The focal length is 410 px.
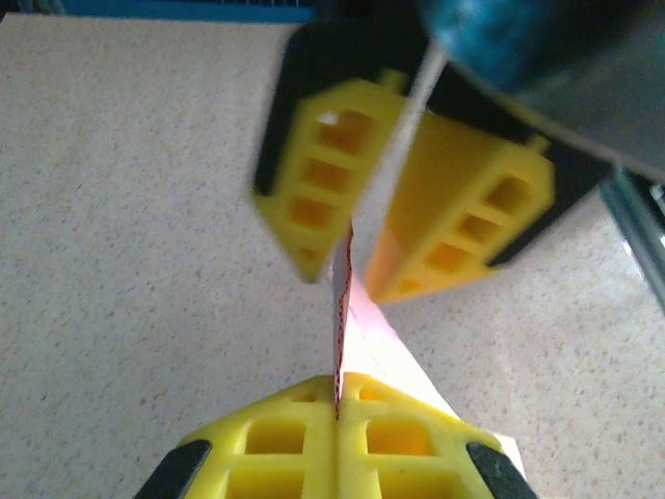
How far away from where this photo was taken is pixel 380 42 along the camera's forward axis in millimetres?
70

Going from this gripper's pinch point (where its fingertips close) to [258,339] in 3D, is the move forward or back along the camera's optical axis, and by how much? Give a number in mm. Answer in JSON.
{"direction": "forward", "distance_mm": 232}

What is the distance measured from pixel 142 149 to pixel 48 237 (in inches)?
4.98

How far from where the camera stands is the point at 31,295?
0.328m

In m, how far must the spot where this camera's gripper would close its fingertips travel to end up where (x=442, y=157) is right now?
0.064

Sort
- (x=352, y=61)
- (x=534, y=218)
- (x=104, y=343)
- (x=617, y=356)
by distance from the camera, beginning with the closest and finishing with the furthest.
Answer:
(x=352, y=61)
(x=534, y=218)
(x=104, y=343)
(x=617, y=356)

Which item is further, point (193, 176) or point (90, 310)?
point (193, 176)

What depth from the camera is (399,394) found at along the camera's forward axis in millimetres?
80

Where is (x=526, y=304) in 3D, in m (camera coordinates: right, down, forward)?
(0.174, 0.050, 0.362)

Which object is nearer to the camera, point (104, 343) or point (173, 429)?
point (173, 429)

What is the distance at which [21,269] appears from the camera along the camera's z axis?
1.114ft

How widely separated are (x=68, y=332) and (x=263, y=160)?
0.311 metres

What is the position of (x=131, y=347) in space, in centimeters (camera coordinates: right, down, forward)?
(-15.7, 7.7, 31.3)

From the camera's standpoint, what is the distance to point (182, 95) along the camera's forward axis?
0.471 meters

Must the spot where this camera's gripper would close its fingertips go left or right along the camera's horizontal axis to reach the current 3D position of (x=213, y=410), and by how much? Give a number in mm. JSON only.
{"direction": "left", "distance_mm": 88}

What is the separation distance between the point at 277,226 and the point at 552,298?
0.347 m

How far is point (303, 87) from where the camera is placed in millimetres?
75

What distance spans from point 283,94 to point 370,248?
0.308m

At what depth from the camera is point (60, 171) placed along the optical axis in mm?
398

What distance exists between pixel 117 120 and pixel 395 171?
309 millimetres

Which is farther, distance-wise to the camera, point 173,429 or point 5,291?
point 5,291

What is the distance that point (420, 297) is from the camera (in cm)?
35.7

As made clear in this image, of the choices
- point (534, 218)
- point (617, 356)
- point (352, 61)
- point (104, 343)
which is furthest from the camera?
point (617, 356)

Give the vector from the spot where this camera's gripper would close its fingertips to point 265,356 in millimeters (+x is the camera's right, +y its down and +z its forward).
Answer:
(-54, 50, 225)

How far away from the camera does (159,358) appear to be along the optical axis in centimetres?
31.1

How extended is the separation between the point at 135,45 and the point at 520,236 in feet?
1.880

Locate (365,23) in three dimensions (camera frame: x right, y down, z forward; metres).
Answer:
(0.006, -0.038, 0.068)
